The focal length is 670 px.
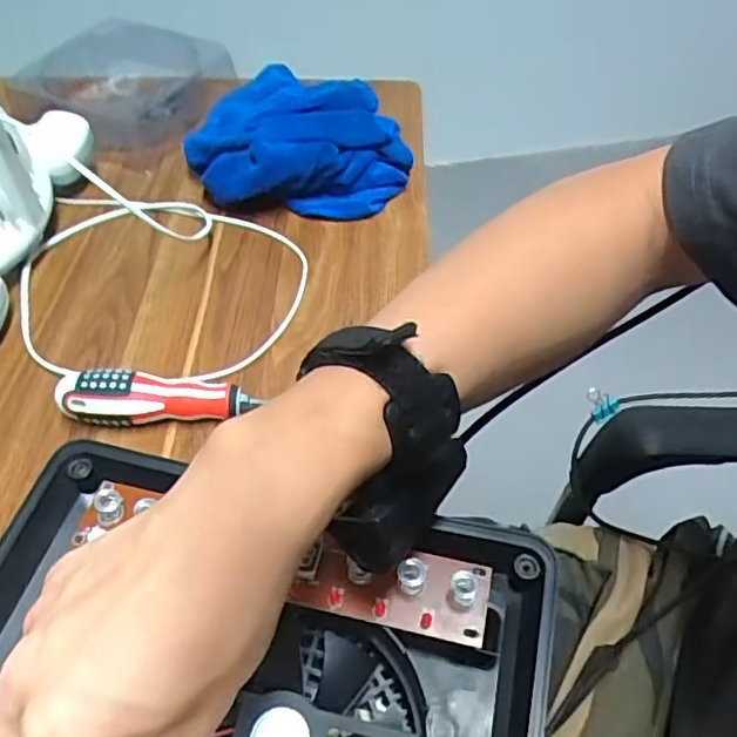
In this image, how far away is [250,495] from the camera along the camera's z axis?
226 millimetres

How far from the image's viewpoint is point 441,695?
12.37 inches

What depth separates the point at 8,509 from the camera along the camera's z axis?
414mm

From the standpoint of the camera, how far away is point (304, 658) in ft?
1.12

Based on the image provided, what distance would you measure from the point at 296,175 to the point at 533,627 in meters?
0.40

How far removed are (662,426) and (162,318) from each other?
41.0 centimetres

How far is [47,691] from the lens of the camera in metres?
0.21

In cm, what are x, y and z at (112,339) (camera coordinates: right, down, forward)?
(-19.4, -2.2, 51.0)

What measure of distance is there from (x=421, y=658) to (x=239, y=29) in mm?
838

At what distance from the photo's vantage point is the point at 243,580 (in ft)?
0.72

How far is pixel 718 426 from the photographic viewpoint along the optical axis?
0.55 meters

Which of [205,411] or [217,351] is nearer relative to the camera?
[205,411]

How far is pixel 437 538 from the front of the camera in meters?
0.34

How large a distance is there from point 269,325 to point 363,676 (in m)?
0.28

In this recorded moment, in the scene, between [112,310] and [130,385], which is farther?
[112,310]

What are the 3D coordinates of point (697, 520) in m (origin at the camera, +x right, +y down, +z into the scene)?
(0.280, 0.129, 0.571)

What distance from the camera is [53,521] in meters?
0.37

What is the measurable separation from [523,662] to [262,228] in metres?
0.41

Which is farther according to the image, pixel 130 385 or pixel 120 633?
pixel 130 385

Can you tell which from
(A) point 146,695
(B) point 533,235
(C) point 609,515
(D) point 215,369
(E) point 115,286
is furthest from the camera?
(C) point 609,515

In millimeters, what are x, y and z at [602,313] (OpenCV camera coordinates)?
(107, -25, 308)

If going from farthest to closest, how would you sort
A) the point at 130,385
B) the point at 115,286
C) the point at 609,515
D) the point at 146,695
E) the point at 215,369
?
1. the point at 609,515
2. the point at 115,286
3. the point at 215,369
4. the point at 130,385
5. the point at 146,695

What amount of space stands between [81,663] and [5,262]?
40.3cm
